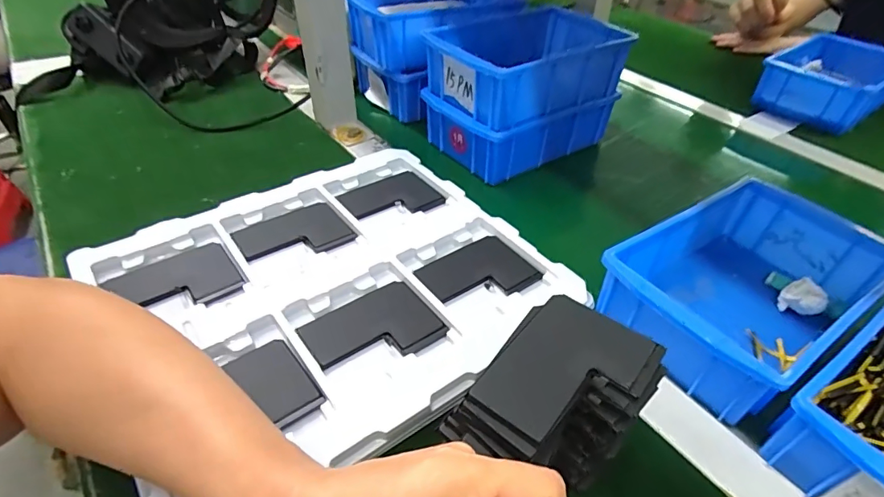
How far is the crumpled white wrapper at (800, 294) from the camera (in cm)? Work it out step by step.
Edge pixels: (776, 300), (829, 300)
True size ≈ 4.1 cm
Apparent size = 829 - 776 = 53 px
Focal length ≈ 470 px
Distance from the camera = focal length × true size / apparent size = 470 × 4.1 / 53 = 36.4 cm
